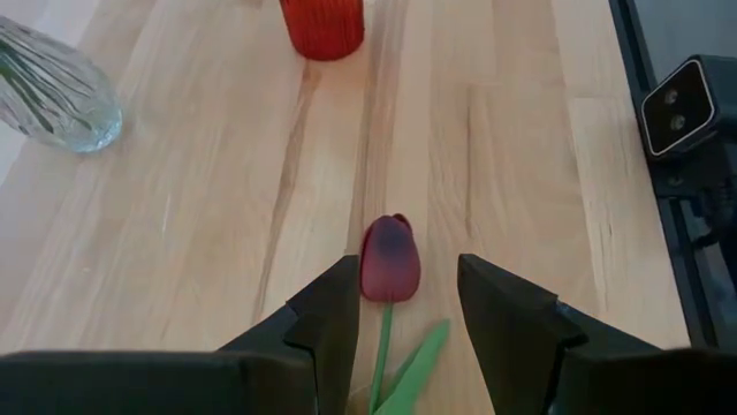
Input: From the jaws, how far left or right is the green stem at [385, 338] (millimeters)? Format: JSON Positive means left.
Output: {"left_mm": 3}
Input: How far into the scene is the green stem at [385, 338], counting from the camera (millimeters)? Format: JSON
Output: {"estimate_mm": 202}
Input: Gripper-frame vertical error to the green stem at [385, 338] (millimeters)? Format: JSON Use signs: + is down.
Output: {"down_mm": 78}
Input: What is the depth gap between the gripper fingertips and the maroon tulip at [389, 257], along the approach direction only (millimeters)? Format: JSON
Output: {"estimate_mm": 72}
